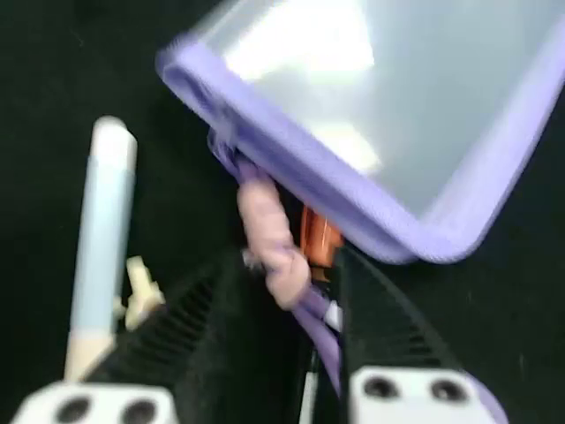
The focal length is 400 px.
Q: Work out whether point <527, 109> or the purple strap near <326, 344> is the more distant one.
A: point <527, 109>
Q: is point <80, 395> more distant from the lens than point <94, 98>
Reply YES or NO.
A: NO
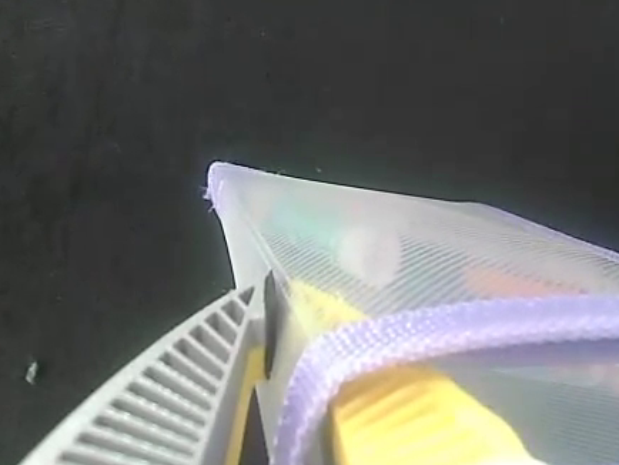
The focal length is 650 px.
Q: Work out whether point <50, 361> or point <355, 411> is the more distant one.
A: point <50, 361>
